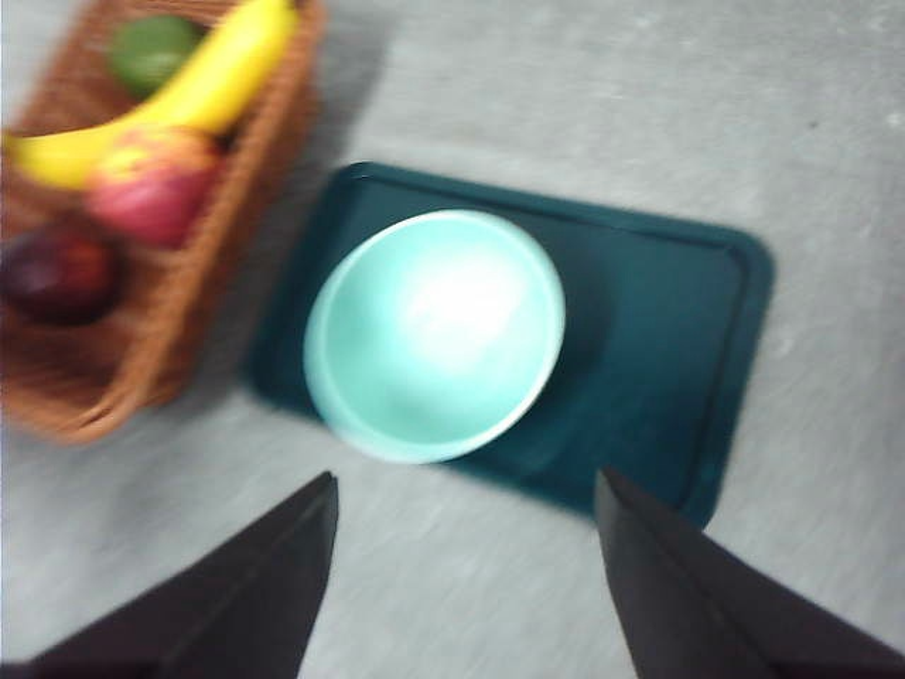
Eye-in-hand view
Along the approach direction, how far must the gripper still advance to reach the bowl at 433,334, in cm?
That'd be 23.0 centimeters.
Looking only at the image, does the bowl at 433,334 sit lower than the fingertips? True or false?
False.
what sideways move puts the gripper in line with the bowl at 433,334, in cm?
My estimate is 1.7 centimeters to the left.
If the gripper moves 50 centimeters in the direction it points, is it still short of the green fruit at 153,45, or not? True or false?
False.
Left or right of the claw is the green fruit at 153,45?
For the green fruit at 153,45, it's left.
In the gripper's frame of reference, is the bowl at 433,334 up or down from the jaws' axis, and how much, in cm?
Shift 5.6 centimeters down.
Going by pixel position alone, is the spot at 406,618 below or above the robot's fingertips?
In the picture, the spot at 406,618 is below the robot's fingertips.
